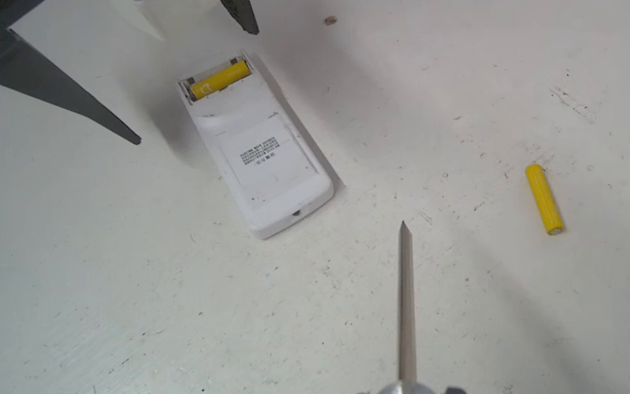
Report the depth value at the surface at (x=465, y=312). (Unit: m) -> It's roughly 0.218 meters from the lens.
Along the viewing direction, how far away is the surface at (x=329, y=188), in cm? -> The camera is 26.6 centimeters from the surface at (x=329, y=188).
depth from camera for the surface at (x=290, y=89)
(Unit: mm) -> About 327 millimeters from the camera.
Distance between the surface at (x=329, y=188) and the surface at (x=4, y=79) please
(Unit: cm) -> Estimated: 16.9 centimeters.
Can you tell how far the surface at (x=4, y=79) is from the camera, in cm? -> Depth: 23.2 centimeters.
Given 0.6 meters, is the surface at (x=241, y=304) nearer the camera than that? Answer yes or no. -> yes
